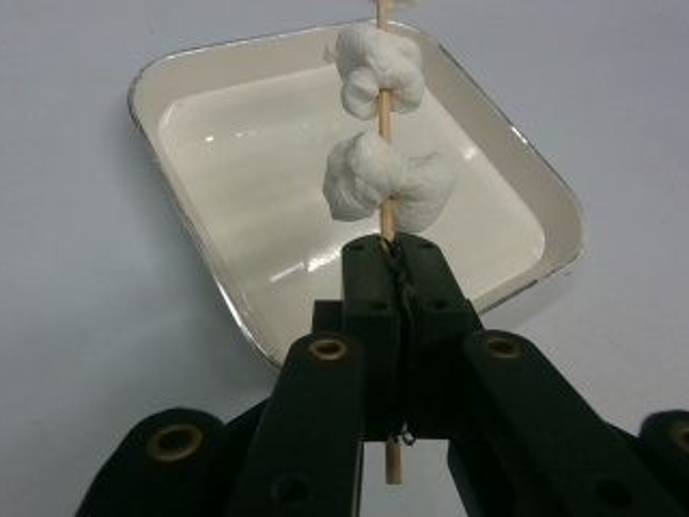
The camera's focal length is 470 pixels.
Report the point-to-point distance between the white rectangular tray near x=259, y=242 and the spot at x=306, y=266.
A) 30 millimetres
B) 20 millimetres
B

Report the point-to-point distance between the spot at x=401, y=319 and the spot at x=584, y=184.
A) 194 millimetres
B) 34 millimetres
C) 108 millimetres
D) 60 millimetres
A

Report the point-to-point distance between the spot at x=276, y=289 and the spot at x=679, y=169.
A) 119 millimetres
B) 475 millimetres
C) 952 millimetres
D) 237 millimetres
D

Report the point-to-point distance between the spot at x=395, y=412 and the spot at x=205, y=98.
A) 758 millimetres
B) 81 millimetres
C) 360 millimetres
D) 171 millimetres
D

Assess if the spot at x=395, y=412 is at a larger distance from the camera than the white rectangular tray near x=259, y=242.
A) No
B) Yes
A

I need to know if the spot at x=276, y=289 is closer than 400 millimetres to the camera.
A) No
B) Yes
B

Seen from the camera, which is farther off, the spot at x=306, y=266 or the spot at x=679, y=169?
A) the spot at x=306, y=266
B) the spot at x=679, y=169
B

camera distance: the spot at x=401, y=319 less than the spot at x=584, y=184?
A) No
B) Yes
B

